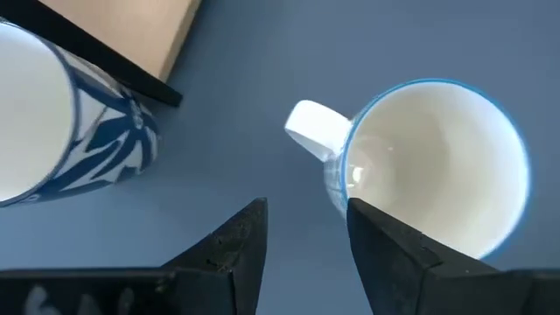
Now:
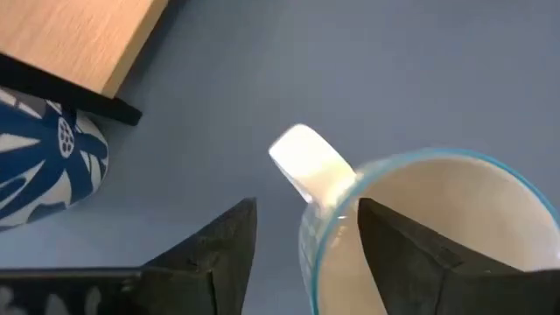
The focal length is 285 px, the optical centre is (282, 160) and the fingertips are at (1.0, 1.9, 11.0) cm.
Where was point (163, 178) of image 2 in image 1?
[206, 148]
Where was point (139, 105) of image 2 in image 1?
[180, 90]
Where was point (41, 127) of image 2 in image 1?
[120, 105]
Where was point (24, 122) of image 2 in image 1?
[114, 100]
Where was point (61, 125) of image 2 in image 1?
[133, 105]
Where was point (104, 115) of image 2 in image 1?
[156, 98]
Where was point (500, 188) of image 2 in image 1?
[473, 114]
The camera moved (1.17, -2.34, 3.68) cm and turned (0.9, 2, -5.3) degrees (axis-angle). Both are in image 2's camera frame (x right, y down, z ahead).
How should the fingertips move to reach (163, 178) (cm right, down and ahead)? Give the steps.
Match in image 1: (206, 148)
Lens distortion: small
With the camera's turn undone = (206, 148) rotated by (-0.9, -2, 5.3) degrees = (197, 145)
Shift in x = 197 - 163 = 34 px
Pixels from centre = 197 - 282 = -85 px
Depth = (focal length · move right - pixels from centre · move ahead) / shift = (285 · 1.17 - (-85) · 3.68) / 34 = (333.45 - (-312.8)) / 34 = 646.25 / 34 = 19.0 cm
Right of the camera = (x - centre x) · depth / focal length = (163 - 282) · 19.0 / 285 = -7.9 cm
Down from the camera = (y - centre y) · depth / focal length = (178 - 160) · 19.0 / 285 = 1.2 cm
From the fingertips = (right, down, depth) - fingertips = (-7.9, 1.2, 19.0) - (1.0, 1.9, 11.0) = (-8.9, -0.7, 8.0) cm
Between the fingers? no
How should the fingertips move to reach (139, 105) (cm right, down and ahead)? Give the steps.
Match in image 1: (180, 90)
Lens distortion: small
With the camera's turn undone = (180, 90) rotated by (-0.9, -2, 5.3) degrees = (176, 84)
Shift in x = 176 - 139 = 37 px
Pixels from centre = 176 - 282 = -106 px
Depth = (focal length · move right - pixels from centre · move ahead) / shift = (285 · 1.17 - (-106) · 3.68) / 37 = (333.45 - (-390.08)) / 37 = 723.53 / 37 = 19.6 cm
Right of the camera = (x - centre x) · depth / focal length = (139 - 282) · 19.6 / 285 = -9.8 cm
Down from the camera = (y - centre y) · depth / focal length = (105 - 160) · 19.6 / 285 = -3.8 cm
From the fingertips = (right, down, depth) - fingertips = (-9.8, -3.8, 19.6) - (1.0, 1.9, 11.0) = (-10.8, -5.7, 8.6) cm
Between the fingers? no
